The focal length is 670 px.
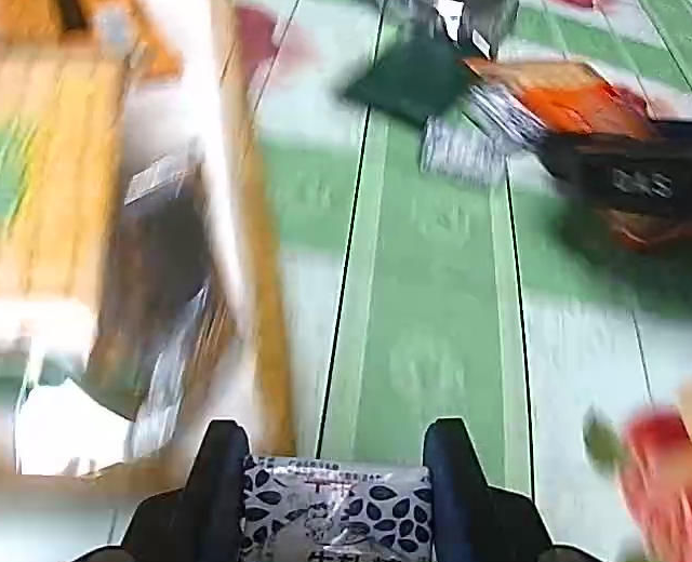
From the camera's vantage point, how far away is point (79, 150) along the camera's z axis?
0.159 metres

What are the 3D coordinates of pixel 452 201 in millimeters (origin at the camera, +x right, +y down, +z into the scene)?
(41, -30, 251)

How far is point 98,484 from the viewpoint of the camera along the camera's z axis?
0.475 feet

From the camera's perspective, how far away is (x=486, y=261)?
0.232m

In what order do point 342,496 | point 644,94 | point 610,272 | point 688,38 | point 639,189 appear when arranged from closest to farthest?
point 342,496, point 639,189, point 610,272, point 644,94, point 688,38

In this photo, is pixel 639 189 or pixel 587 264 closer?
pixel 639 189

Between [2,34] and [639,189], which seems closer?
[639,189]

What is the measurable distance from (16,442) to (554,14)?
0.394 meters

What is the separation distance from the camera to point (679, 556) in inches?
6.54

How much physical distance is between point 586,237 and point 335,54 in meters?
0.148

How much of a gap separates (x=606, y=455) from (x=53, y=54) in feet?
0.658

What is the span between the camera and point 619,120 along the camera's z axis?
0.276 metres

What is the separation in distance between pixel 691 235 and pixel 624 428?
0.113 metres

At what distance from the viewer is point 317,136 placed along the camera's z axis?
263 mm

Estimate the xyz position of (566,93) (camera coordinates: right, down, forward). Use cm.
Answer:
(10.1, -8.6, 28.7)

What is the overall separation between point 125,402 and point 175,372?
0.015m

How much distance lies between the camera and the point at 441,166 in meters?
0.260

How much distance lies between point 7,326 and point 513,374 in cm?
14.5

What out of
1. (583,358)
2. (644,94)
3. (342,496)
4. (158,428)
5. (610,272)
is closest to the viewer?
(342,496)

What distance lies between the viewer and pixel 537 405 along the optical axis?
0.195 meters

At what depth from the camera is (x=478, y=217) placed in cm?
24.7

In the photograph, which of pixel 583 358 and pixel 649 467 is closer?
pixel 649 467

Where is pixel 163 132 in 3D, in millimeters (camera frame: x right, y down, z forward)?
(-70, -57, 246)
